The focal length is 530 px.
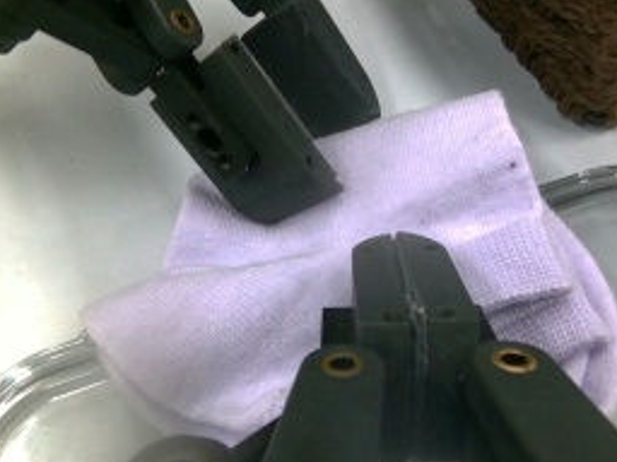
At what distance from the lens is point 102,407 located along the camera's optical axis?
0.128 m

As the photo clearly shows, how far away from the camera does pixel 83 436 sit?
0.125 meters

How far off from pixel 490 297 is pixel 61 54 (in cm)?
18.4

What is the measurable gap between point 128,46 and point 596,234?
4.59 inches

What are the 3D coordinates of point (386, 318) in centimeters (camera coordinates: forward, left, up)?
(6.9, -1.1, -1.2)

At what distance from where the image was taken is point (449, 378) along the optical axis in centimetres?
6.6

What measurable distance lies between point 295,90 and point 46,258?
3.36 inches

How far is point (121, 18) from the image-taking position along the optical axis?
3.75 inches

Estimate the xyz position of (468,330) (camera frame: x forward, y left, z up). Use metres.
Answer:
(0.066, -0.021, -0.013)

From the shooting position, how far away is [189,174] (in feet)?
0.533

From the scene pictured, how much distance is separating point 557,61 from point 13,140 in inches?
6.84

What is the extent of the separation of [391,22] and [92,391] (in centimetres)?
14.9

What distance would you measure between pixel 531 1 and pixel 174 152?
11.5 cm

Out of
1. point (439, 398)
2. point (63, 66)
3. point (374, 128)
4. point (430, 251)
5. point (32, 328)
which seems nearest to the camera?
point (439, 398)

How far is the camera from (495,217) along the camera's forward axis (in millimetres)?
97

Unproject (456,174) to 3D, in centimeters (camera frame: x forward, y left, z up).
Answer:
(10.1, -2.9, 1.1)

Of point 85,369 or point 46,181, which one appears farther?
point 46,181

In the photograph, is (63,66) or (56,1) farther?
(63,66)

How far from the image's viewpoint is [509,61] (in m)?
0.166

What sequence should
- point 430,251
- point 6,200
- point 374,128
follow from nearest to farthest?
1. point 430,251
2. point 374,128
3. point 6,200

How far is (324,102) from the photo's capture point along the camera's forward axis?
0.464 feet

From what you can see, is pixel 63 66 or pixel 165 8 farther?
pixel 63 66

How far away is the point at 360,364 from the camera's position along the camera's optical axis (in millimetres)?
61
